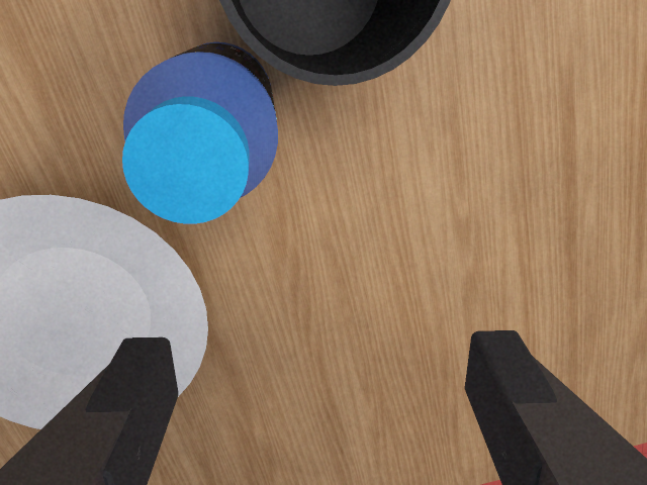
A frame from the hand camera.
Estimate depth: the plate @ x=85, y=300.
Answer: Approx. 27cm.
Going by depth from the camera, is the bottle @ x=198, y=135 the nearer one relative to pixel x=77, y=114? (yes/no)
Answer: Yes.
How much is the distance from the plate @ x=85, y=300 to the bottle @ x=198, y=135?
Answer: Approx. 18cm.
